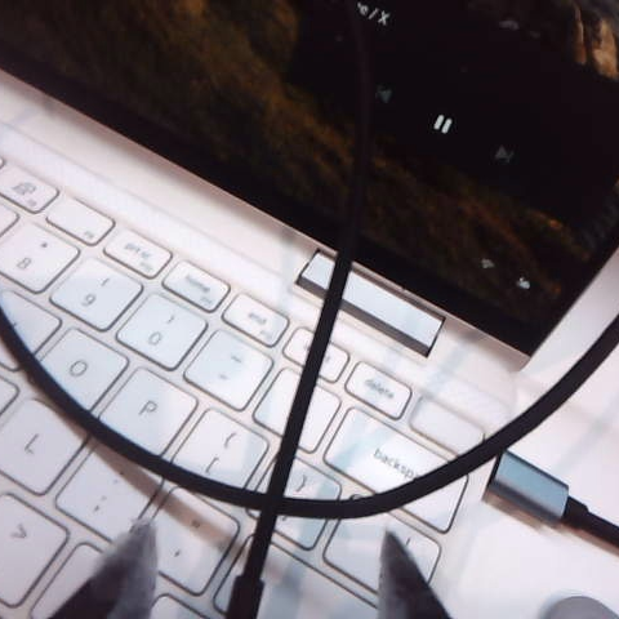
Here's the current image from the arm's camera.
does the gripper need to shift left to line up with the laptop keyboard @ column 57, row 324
Yep.
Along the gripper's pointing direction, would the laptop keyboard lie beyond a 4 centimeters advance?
Yep.
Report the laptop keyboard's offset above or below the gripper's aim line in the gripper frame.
Up 0.6 centimeters.
